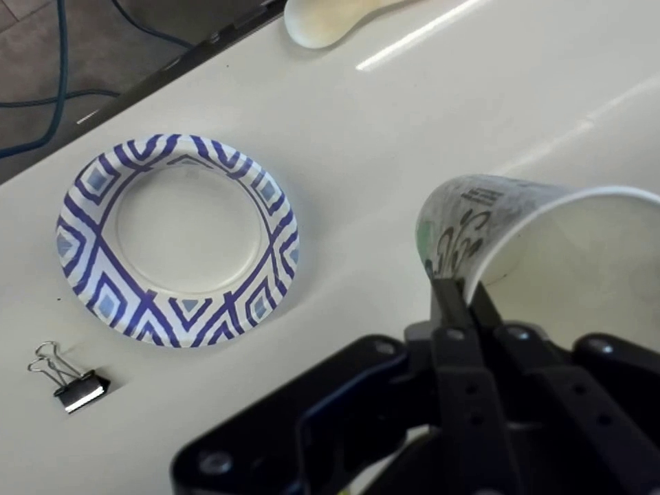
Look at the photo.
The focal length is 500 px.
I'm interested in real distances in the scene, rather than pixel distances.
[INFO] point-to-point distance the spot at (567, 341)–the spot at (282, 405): 6.4 in
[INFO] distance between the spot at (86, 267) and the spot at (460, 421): 12.5 in
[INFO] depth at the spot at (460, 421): 3.4 in
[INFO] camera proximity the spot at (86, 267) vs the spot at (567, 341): the spot at (567, 341)
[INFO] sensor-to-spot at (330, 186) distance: 15.0 in
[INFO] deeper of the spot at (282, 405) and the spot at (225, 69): the spot at (225, 69)
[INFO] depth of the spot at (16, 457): 16.8 in
